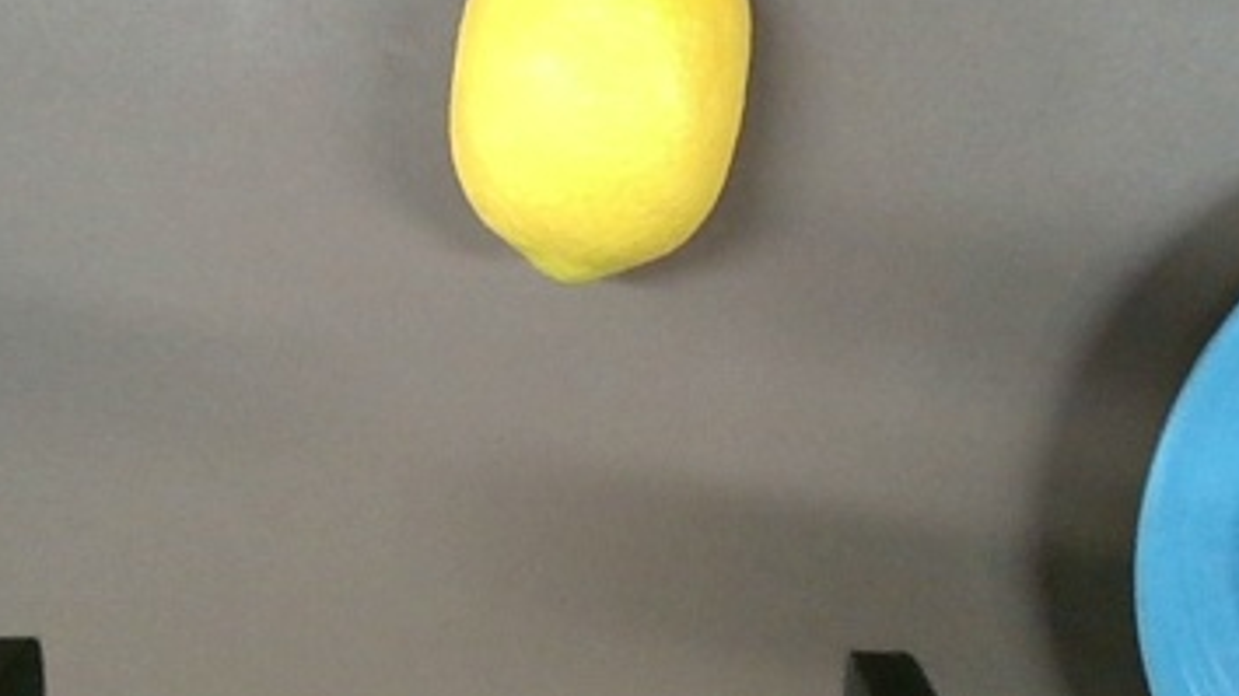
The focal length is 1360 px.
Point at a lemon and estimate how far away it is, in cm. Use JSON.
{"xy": [603, 29], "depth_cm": 26.3}
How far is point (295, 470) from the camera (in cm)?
34.2
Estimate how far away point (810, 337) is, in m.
0.33
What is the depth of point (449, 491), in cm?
33.9
